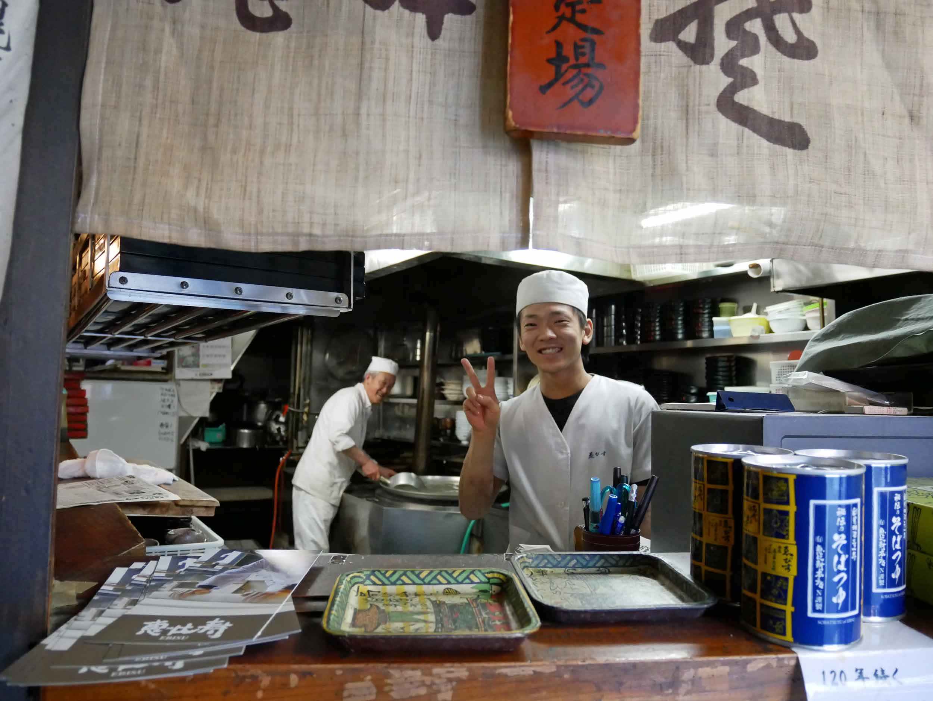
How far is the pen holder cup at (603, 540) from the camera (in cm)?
143.1
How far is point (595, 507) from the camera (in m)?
1.547
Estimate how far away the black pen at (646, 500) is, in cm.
146.7
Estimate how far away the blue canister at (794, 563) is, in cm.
85.6
